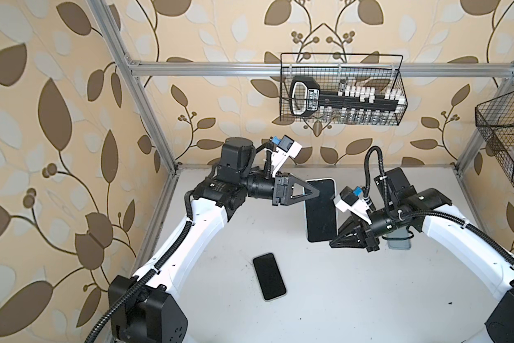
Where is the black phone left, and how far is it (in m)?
(270, 278), 0.920 m
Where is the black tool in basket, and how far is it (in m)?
(306, 97), 0.847 m
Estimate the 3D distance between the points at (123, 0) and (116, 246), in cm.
68.8
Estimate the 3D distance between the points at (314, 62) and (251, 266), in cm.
65.8
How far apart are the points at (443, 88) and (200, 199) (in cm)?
87.2
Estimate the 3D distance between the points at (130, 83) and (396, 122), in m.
0.84
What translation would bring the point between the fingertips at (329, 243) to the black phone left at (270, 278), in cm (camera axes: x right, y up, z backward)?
-15.8, -13.7, -20.2
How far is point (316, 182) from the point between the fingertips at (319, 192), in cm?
2.4
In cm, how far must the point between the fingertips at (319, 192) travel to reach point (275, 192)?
10.5
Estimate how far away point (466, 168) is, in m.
1.23
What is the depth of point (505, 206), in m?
1.00
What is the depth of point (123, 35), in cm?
87.8
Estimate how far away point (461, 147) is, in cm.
118.4
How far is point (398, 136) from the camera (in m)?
1.16
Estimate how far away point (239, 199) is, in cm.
59.0
